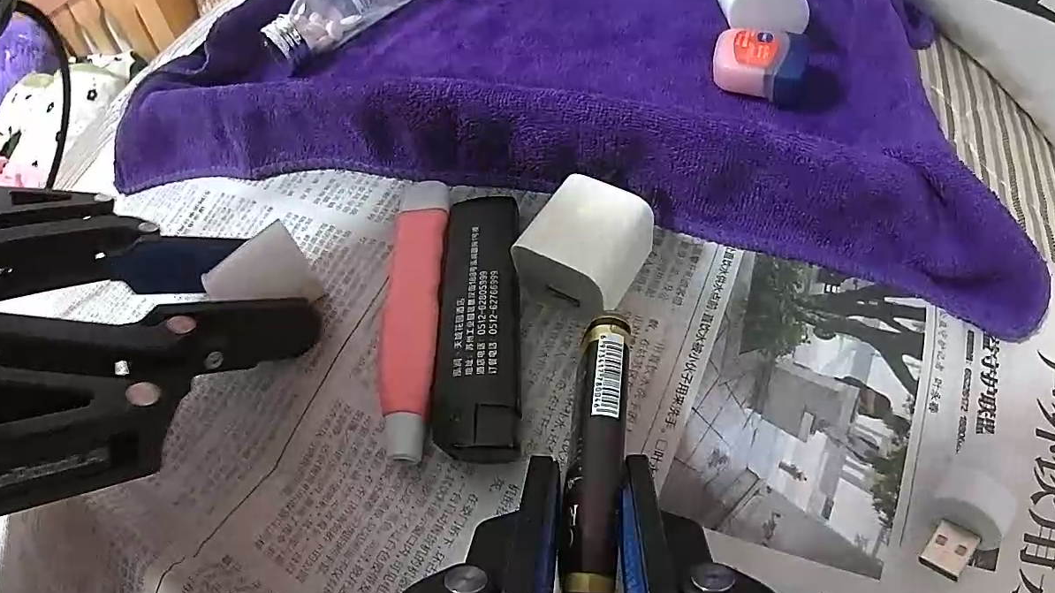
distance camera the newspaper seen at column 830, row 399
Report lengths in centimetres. 13.2 centimetres.
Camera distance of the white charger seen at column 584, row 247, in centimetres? 13.2 centimetres.
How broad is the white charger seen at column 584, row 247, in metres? 0.030 metres.
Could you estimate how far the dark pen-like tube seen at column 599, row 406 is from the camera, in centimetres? 11.9 centimetres.
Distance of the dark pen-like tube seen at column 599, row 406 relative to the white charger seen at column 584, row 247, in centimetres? 3.9 centimetres.
